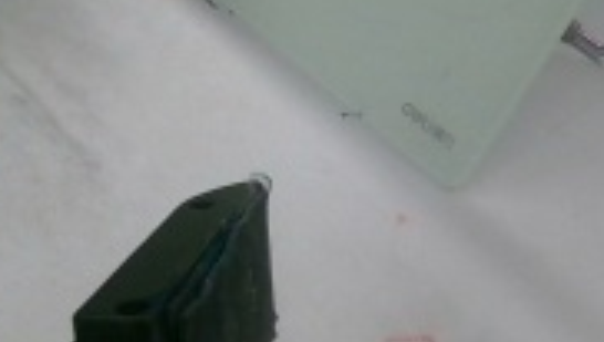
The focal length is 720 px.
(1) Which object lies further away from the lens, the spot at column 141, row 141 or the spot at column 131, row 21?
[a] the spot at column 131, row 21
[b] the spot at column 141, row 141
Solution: a
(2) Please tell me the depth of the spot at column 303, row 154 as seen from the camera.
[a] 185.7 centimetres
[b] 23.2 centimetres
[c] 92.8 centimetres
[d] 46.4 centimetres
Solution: b
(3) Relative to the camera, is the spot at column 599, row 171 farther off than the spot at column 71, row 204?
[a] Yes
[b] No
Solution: a
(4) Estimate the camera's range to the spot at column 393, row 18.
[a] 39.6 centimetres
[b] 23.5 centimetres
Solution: b
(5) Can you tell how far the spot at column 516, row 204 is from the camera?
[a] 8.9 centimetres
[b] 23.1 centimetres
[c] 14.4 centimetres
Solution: b
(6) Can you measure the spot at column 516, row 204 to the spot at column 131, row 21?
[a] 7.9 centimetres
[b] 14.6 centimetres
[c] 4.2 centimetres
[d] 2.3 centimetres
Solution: b
